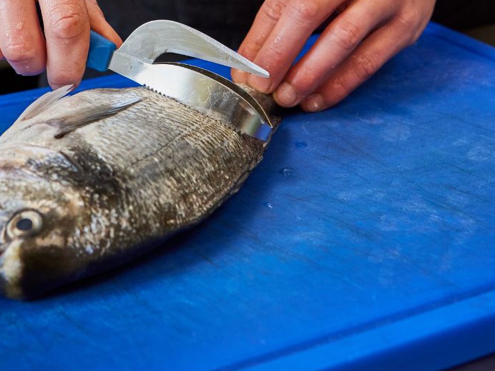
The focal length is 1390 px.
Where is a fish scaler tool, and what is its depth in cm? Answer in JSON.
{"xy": [185, 75], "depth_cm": 93.7}
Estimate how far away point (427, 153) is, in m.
0.96
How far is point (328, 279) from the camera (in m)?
0.83
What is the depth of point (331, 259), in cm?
84.9
